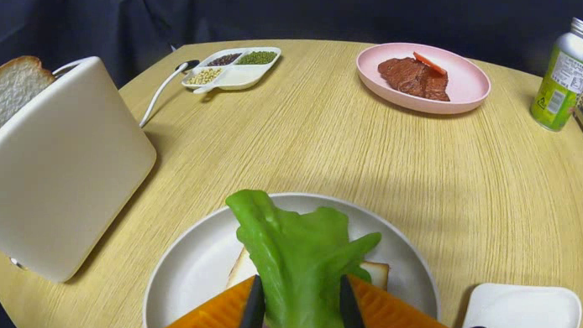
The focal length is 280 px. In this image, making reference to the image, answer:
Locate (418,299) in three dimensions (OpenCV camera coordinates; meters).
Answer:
(0.083, 0.102, 0.147)

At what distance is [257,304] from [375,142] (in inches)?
9.13

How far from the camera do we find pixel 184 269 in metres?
0.18

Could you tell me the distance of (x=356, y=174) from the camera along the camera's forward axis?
10.34 inches

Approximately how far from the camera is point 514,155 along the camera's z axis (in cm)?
24.1

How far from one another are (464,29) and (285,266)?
621mm

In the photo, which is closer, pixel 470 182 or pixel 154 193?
pixel 470 182

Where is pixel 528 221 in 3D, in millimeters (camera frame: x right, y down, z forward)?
(225, 62, 184)

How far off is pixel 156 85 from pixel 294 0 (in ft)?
1.34

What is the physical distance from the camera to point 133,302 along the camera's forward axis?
184mm

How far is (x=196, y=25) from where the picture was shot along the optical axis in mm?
798

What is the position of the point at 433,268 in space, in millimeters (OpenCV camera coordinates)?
(110, 94, 181)

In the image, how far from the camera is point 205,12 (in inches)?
28.96

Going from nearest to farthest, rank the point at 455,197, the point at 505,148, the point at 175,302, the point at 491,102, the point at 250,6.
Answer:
the point at 175,302
the point at 455,197
the point at 505,148
the point at 491,102
the point at 250,6

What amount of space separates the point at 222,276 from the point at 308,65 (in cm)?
39.9

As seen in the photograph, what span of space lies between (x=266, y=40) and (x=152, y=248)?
22.26 inches

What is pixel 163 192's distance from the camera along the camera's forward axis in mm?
282

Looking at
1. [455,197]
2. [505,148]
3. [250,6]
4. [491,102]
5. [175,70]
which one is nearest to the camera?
[455,197]

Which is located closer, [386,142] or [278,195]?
[278,195]

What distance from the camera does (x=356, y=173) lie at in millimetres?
264

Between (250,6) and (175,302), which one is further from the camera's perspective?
(250,6)

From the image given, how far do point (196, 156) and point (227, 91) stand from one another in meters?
0.16

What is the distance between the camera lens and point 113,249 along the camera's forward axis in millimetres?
229
